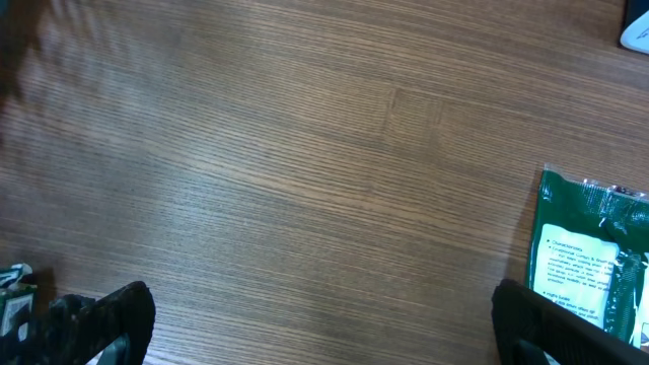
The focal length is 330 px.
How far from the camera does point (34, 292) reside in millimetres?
212

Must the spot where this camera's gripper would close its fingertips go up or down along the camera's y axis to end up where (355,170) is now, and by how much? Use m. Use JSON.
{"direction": "up", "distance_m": 0.043}

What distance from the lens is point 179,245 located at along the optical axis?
225mm

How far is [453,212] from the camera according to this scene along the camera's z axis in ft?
0.776

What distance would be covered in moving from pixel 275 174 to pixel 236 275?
0.242 feet

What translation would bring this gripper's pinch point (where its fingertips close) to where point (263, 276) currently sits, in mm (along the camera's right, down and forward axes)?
(-41, 30, 130)

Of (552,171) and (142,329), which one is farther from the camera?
(552,171)

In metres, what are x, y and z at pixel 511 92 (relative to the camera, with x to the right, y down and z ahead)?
(0.143, -0.069, 0.250)

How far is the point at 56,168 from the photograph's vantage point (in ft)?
0.747

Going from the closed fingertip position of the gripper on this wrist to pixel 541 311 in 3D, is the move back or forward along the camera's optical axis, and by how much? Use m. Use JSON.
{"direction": "back", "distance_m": 0.018}

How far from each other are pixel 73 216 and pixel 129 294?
0.623 ft

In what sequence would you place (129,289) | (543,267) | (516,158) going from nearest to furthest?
(129,289) < (543,267) < (516,158)

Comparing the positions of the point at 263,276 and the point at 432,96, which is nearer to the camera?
the point at 263,276

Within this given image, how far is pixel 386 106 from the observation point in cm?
24.4

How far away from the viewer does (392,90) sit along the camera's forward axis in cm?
24.6

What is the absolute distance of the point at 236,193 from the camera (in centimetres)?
23.1

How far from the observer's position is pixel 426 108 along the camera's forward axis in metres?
0.245

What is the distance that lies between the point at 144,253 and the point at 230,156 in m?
0.088

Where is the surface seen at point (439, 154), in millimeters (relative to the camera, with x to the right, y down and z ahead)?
(84, -21, 241)

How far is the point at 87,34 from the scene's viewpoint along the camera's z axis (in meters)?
0.240

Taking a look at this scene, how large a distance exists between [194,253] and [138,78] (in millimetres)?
134

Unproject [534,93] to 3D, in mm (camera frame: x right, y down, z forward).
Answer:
(161, -69, 251)

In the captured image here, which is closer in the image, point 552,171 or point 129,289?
point 129,289

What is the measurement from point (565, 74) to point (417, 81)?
11.8cm

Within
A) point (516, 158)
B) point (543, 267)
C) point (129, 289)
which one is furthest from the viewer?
point (516, 158)

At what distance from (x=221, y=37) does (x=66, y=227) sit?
173 mm

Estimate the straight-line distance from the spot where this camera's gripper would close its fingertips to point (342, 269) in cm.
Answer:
13.6
